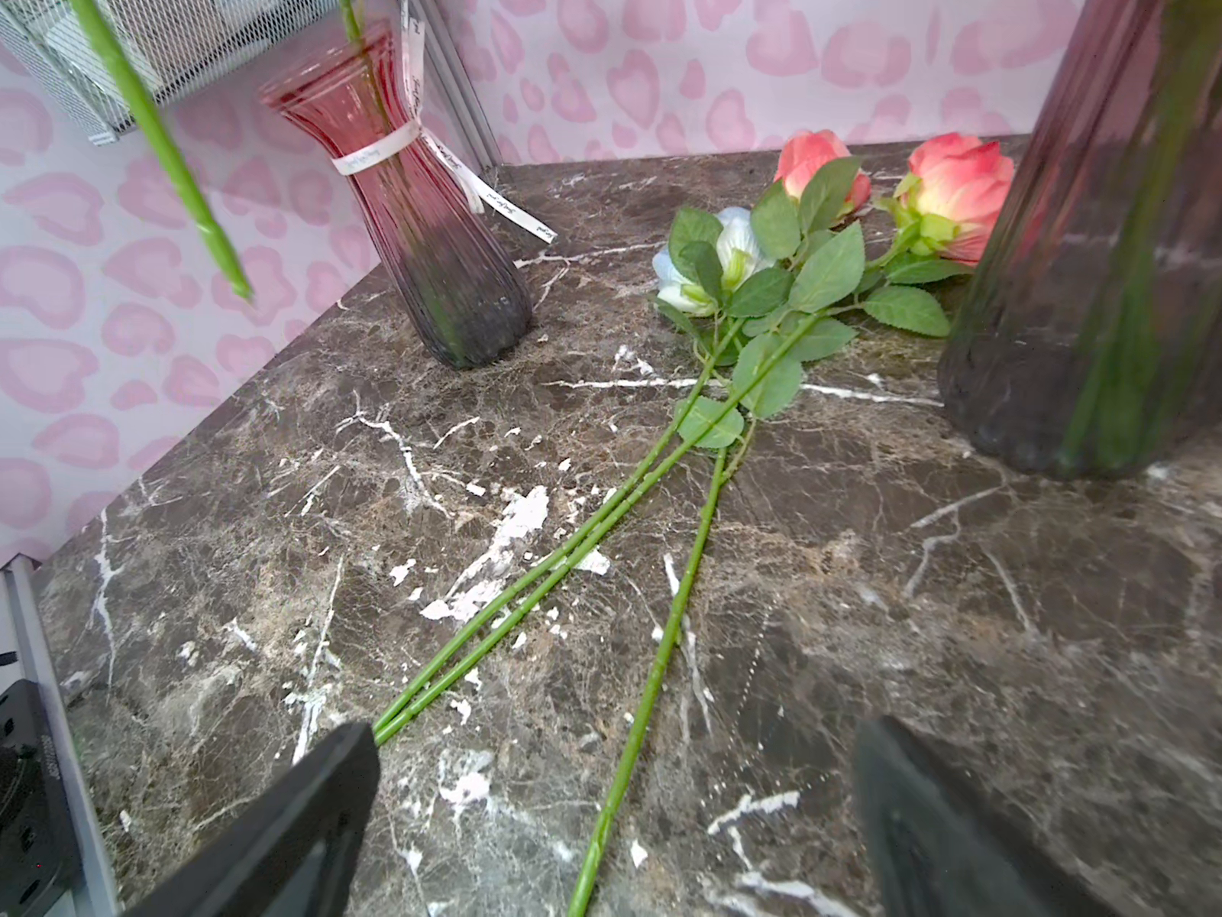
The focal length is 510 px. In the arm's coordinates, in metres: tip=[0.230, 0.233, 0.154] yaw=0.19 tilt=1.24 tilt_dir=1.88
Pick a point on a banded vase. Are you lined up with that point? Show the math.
Banded vase: at (433, 240)
Spot straight below the gripper: (731, 872)
Offset right in the picture ≈ -0.150 m
Offset up in the picture ≈ 0.350 m
Picture right, in the arm's axes = (cos(yaw), sin(yaw)) = (cos(0.19), sin(0.19)) = (0.982, 0.189)
Picture up, in the arm's axes = (-sin(yaw), cos(yaw)) = (-0.189, 0.982)
Move = offset right * picture right + offset up * picture up = -0.150 * (0.982, 0.189) + 0.350 * (-0.189, 0.982) = (-0.213, 0.315) m
Goal = tip + move = (0.230, 0.233) + (-0.213, 0.315) = (0.017, 0.548) m
Length of the move = sqrt((-0.213)^2 + 0.315^2) = 0.380 m
Lined up (within 0.02 m)? 0.380 >= 0.02, so no
